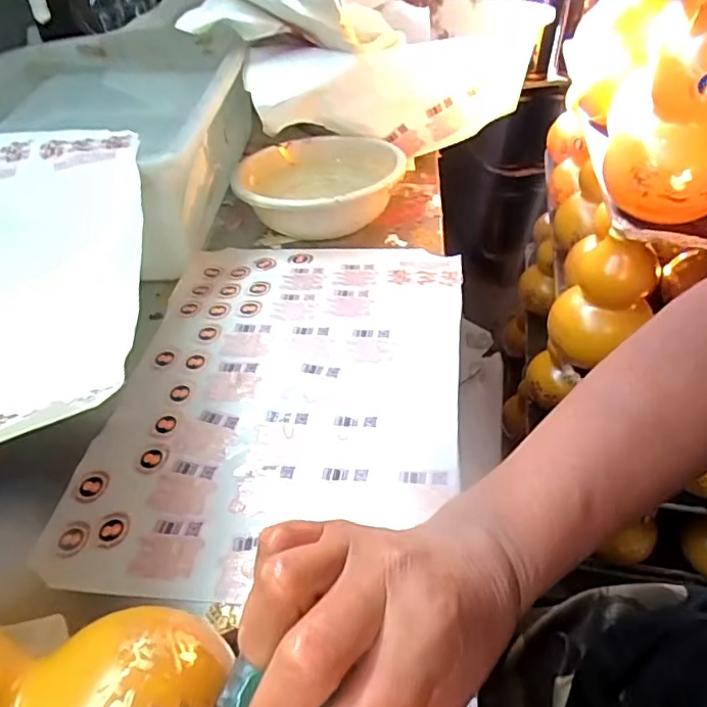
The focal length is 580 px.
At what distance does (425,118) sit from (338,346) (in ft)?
1.129

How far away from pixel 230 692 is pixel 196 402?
295mm

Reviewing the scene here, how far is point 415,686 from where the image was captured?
16.8 cm

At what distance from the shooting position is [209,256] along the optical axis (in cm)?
62.3

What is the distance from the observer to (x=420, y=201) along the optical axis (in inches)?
27.22

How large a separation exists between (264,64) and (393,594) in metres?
0.680

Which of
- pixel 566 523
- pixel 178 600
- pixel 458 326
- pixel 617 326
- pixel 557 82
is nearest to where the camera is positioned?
pixel 566 523

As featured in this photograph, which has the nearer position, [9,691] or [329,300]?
[9,691]

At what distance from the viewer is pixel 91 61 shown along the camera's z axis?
83.7 cm

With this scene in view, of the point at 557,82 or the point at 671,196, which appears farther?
the point at 557,82

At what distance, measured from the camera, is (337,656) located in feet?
0.536

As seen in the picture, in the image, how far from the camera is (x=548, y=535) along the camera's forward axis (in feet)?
0.802

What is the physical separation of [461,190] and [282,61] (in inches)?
30.26

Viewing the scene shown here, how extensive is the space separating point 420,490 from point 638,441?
0.159m

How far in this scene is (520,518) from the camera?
0.249 meters

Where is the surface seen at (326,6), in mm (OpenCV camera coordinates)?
(-28, -356, 594)

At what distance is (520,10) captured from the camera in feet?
2.523

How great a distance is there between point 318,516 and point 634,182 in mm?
349

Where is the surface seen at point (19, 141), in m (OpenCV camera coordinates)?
(-0.284, -0.181, 0.494)

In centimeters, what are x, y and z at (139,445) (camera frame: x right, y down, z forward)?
(-16.5, 7.1, 44.6)

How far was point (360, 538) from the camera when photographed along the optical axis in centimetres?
20.5

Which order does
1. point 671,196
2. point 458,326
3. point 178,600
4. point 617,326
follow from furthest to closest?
point 617,326, point 458,326, point 671,196, point 178,600

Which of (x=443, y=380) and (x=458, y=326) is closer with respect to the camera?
(x=443, y=380)
